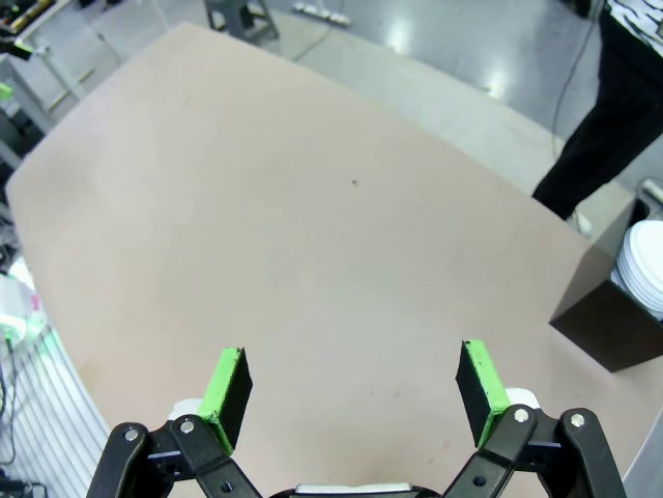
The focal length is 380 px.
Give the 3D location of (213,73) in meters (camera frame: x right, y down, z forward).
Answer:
(-0.228, -0.357, 0.649)

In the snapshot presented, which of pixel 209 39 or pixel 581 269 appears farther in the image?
pixel 209 39

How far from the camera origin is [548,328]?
0.38 m

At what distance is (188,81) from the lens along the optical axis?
2.138 ft

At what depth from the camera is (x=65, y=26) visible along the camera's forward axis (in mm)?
3263

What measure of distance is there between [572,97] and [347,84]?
126.0 centimetres

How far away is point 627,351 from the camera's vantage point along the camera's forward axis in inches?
11.67

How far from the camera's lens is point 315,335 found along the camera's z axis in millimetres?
421

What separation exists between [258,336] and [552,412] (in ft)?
1.15

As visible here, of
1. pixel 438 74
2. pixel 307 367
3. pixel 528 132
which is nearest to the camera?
pixel 307 367

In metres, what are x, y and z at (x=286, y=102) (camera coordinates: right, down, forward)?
(-0.073, -0.253, 0.581)

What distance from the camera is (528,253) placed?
423 mm

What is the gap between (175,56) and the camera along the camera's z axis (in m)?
0.70

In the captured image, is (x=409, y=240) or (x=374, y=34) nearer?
(x=409, y=240)

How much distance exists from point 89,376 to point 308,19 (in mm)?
2521

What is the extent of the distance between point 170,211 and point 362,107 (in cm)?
33.0

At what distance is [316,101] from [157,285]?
0.37 m

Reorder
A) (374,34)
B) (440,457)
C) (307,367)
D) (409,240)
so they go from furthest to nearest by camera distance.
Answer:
1. (374,34)
2. (409,240)
3. (307,367)
4. (440,457)

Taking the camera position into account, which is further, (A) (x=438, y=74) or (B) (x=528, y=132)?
(A) (x=438, y=74)

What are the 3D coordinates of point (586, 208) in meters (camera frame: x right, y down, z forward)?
(1.121, -0.216, 1.384)

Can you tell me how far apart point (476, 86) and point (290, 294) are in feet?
5.89

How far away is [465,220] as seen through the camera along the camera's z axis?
45.2cm

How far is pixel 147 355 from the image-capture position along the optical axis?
437 mm
